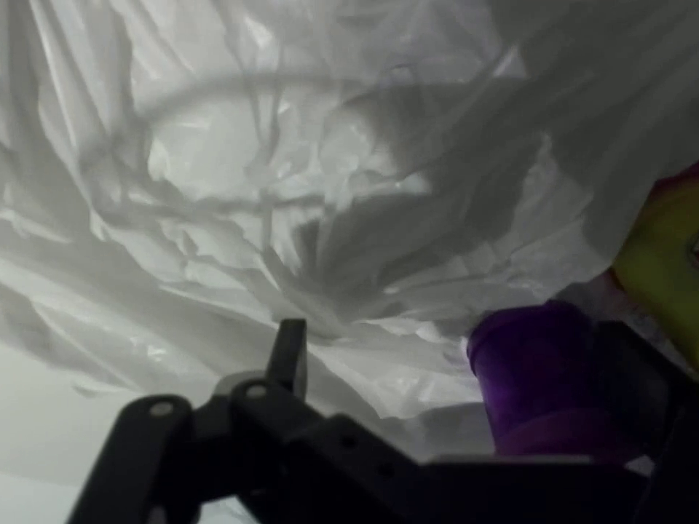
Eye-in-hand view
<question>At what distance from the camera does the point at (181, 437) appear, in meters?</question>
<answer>0.101 metres</answer>
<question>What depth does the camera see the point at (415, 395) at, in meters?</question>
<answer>0.213 metres</answer>
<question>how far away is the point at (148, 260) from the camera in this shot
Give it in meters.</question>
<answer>0.190 metres</answer>
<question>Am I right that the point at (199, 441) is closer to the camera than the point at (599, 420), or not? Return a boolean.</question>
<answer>true</answer>
